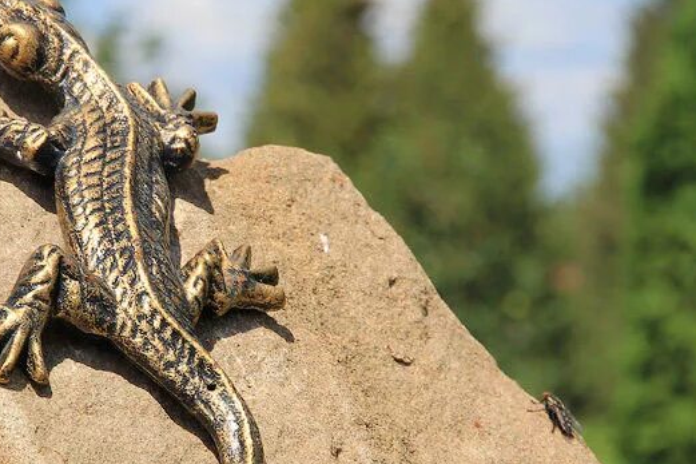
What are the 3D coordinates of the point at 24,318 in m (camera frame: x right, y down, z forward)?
(-0.72, 0.20, 3.44)

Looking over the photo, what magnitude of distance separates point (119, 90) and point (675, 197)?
10.2 meters

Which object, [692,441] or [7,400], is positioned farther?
[692,441]

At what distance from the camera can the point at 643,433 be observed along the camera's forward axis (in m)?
13.7

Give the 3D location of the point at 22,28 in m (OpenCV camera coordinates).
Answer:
(-0.86, -0.54, 4.03)

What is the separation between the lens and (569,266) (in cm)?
2229

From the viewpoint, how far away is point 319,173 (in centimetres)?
463

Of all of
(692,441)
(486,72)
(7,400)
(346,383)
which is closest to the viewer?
(7,400)

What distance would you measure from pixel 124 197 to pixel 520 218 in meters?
8.51

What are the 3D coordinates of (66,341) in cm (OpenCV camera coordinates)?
(-66, 26, 362)

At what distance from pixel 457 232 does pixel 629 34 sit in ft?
65.3

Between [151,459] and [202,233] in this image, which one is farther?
[202,233]

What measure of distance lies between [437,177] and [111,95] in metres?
8.23

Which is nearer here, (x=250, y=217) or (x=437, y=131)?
(x=250, y=217)

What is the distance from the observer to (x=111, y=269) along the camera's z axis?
11.8 ft

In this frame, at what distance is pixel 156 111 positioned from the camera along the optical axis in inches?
170

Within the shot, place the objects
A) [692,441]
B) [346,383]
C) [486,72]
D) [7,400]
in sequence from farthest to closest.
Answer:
1. [486,72]
2. [692,441]
3. [346,383]
4. [7,400]

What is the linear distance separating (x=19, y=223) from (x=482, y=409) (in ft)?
4.81

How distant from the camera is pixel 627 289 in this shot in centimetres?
1395

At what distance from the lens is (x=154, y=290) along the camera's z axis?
3603 mm

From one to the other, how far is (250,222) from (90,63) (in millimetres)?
663

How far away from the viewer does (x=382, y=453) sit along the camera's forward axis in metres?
4.01

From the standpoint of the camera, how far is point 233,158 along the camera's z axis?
4702mm
